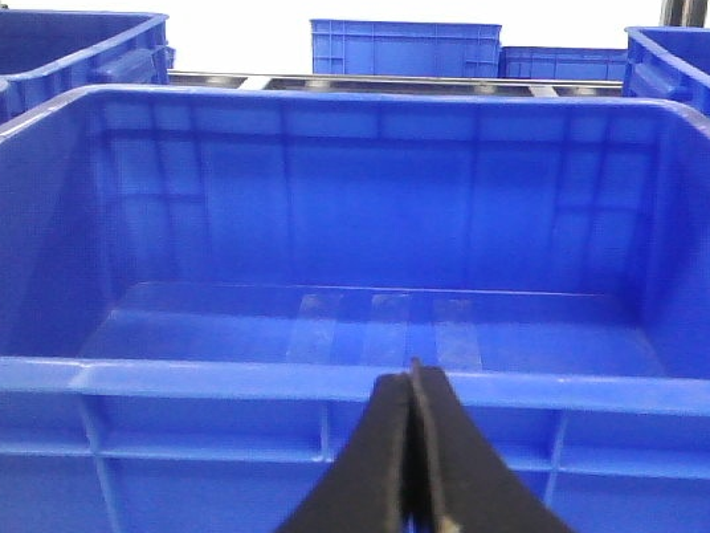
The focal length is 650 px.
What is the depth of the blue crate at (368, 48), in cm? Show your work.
Physical size ≈ 37.9 cm
Edge pixels: (313, 46), (499, 51)
Size in the image = √((499 − 313)² + (51 − 46)²) = 186 px
Depth = focal length × physical size / size in the image = 650 × 37.9 / 186 = 132.4 cm
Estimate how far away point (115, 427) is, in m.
0.197
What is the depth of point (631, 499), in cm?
20.6
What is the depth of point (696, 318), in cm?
40.4
